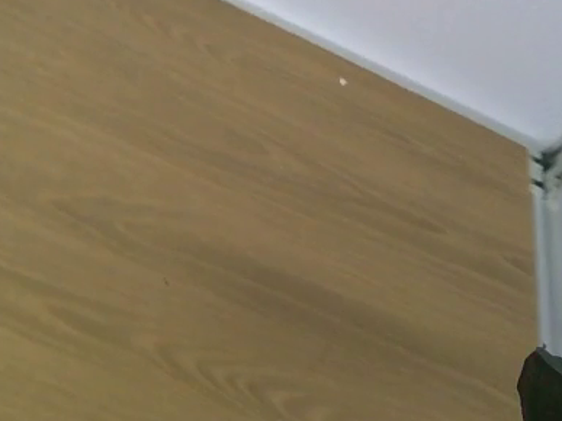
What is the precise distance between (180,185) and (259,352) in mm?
113

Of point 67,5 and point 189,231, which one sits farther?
point 67,5

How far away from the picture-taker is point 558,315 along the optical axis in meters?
0.43

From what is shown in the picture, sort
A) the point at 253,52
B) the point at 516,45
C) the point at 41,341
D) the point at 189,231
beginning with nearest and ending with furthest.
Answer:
1. the point at 41,341
2. the point at 189,231
3. the point at 253,52
4. the point at 516,45

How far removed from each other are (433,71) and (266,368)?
331 millimetres

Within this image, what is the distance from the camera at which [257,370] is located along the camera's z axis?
0.31m

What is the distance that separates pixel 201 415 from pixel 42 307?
0.10 meters

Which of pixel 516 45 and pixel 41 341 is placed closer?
pixel 41 341

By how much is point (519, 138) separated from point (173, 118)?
33.2cm

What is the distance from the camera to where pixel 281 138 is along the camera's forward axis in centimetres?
40.5

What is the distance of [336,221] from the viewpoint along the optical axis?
38.3cm

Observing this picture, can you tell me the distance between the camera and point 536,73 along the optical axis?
0.50 metres

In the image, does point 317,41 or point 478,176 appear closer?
point 478,176

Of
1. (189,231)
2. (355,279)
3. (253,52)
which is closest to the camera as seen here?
(189,231)

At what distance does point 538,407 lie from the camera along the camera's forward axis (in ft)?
0.30

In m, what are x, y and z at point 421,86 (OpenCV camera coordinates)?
(0.129, -0.115, 0.529)

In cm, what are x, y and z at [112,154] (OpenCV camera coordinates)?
(-10.4, -3.4, 34.5)

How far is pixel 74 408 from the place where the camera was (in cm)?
26.2

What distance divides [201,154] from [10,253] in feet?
0.44

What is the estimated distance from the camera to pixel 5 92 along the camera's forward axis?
34.0 cm

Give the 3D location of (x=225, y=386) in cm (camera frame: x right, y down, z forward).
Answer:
(-2.9, 9.1, 29.5)

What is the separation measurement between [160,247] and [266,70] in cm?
18.2

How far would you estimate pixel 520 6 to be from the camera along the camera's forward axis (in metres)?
0.46
